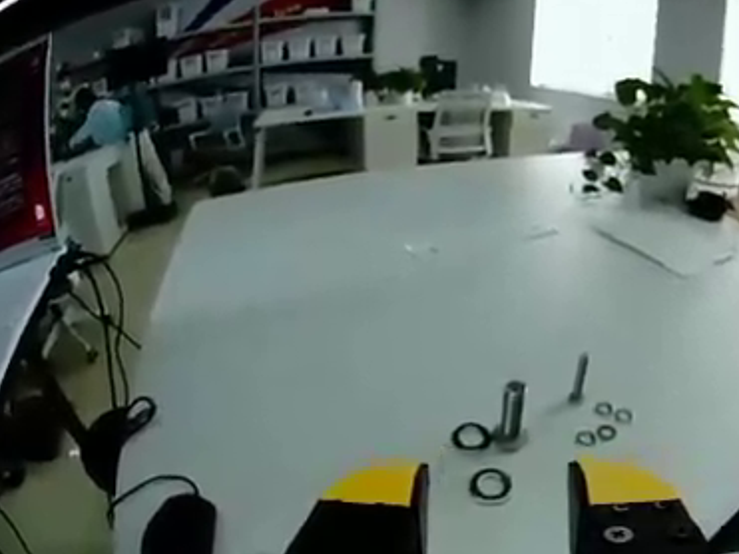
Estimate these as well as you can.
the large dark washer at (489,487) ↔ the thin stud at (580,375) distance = 14cm
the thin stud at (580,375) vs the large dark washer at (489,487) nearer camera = the large dark washer
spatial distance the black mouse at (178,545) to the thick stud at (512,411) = 31cm
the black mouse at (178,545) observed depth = 27cm
